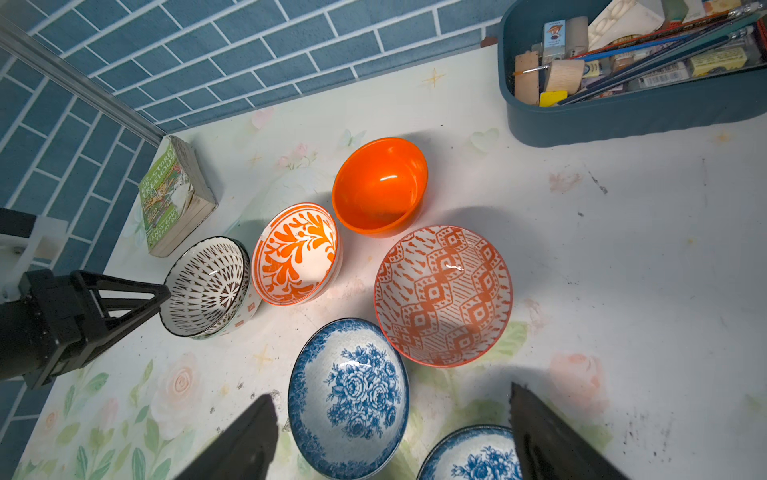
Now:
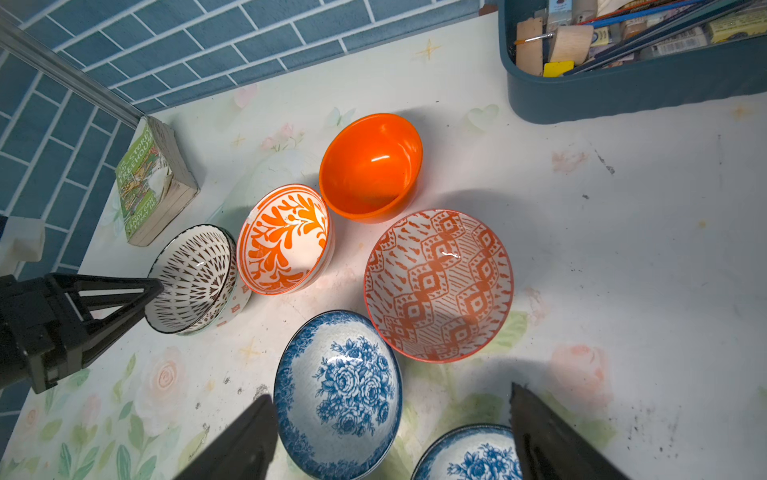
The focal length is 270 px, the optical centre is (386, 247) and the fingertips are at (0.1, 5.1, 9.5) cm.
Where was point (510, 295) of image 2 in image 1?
[509, 305]
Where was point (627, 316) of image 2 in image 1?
[621, 327]
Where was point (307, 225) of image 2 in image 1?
[316, 241]
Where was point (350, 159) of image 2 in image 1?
[360, 178]
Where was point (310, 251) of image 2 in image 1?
[319, 264]
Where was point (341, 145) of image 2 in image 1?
[352, 166]
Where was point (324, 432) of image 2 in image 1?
[335, 435]
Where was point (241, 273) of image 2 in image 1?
[256, 285]
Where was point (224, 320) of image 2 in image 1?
[238, 326]
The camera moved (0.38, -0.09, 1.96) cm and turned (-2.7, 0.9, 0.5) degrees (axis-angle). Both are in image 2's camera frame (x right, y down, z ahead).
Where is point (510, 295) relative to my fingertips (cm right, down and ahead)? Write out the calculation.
Match in image 1: (509, 305)
Lens distortion: small
Without the rotation = (509, 305) rotated by (2.7, -0.9, -0.5) degrees = (503, 290)
Shift in x = 503 - 510 = -7 px, too small to triangulate
Estimated depth ≈ 19.7 cm
Right of the camera ≈ 9.1 cm
Down from the camera ≈ 3.2 cm
From the fingertips = (right, down, depth) - fingertips = (9.1, 3.2, 19.7) - (0.1, 5.1, 9.5) = (9.0, -1.9, 10.2) cm
Between the fingers? no
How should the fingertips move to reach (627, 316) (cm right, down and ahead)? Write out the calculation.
Match in image 1: (621, 327)
Lens distortion: small
Without the rotation = (621, 327) rotated by (2.7, -0.9, -0.5) degrees = (611, 310)
Shift in x = 611 - 627 = -16 px
Pixels from centre = 611 - 386 = 225 px
Depth = (focal length * move right - pixels from centre * move ahead) / shift = (270 * 0.38 - 225 * 1.96) / (-16) = (102.6 - 441) / (-16) = -338.4 / (-16) = 21.1 cm
Right of the camera ≈ 18.9 cm
Down from the camera ≈ 5.0 cm
From the fingertips = (right, down, depth) - fingertips = (18.9, 5.0, 21.1) - (0.1, 5.1, 9.5) = (18.8, -0.1, 11.6) cm
Between the fingers? no
